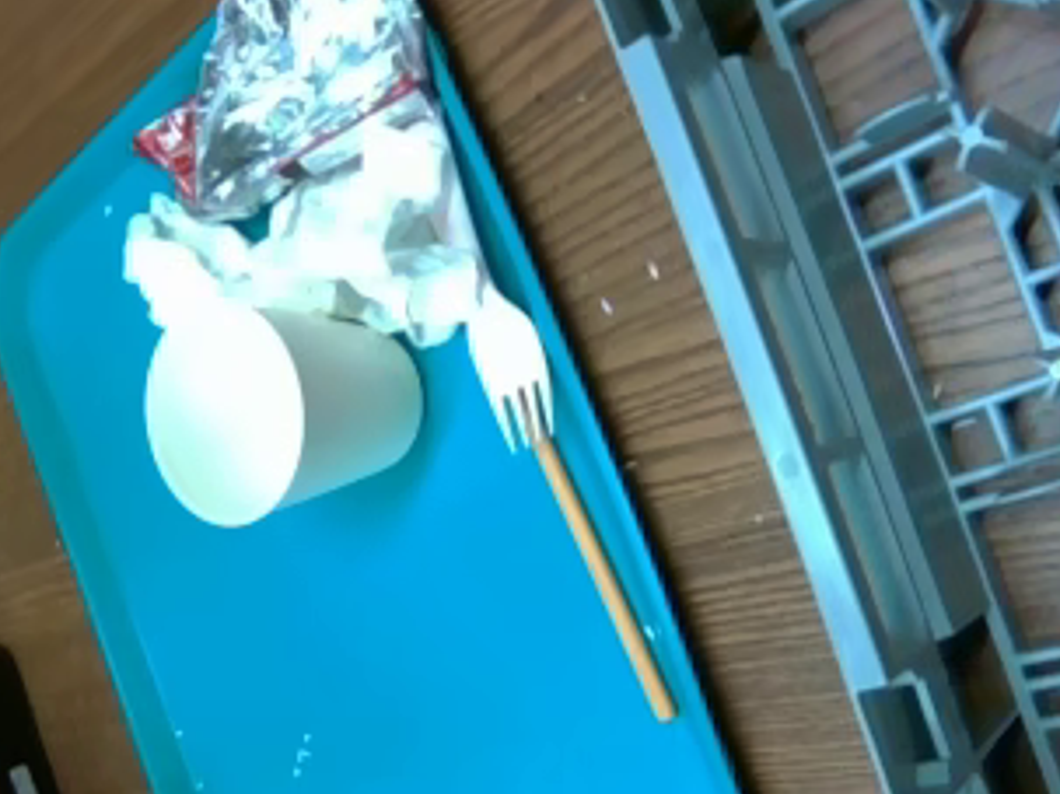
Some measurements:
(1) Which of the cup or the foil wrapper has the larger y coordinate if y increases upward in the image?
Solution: the foil wrapper
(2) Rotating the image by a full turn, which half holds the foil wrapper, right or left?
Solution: left
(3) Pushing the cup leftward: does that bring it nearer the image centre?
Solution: no
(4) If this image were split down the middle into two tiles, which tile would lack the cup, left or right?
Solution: right
